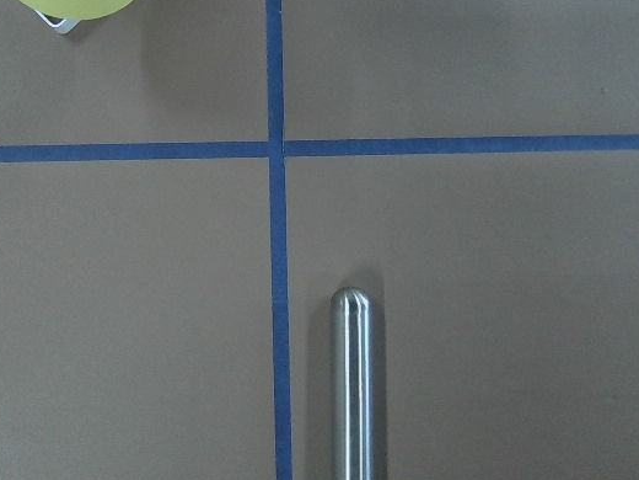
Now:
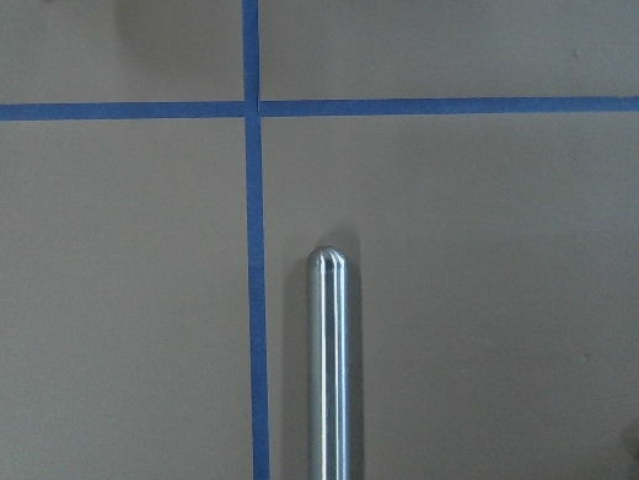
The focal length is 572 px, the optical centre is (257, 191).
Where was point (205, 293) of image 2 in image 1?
[229, 332]
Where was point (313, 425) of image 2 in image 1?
[337, 465]
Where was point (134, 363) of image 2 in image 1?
[159, 401]
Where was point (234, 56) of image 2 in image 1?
[258, 96]
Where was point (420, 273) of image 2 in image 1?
[445, 314]
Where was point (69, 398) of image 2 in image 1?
[95, 434]
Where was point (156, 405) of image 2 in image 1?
[180, 443]
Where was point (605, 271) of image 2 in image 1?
[634, 312]
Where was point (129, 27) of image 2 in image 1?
[156, 69]
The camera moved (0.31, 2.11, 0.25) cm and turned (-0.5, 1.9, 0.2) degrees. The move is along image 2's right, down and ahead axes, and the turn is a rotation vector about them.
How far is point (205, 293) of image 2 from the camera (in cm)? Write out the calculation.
In image 1: (229, 332)
Lens distortion: small
With the camera's turn undone = (229, 332) rotated by (0.5, -1.9, -0.2) degrees = (211, 327)
Parallax in y = 327 − 293 = 34 px
Pixels from centre = 327 − 191 = 136 px
Depth = (focal length × move down − pixels from centre × move ahead) / parallax = (572 × 2.11 − 136 × 0.25) / 34 = (1206.92 − 34) / 34 = 1172.92 / 34 = 34.5 cm
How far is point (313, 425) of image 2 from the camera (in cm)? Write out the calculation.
In image 1: (337, 465)
Lens distortion: small
With the camera's turn undone = (337, 465) rotated by (0.5, -1.9, -0.2) degrees = (318, 458)
Parallax in y = 458 − 425 = 33 px
Pixels from centre = 458 − 191 = 267 px
Depth = (focal length × move down − pixels from centre × move ahead) / parallax = (572 × 2.11 − 267 × 0.25) / 33 = (1206.92 − 66.75) / 33 = 1140.17 / 33 = 34.6 cm
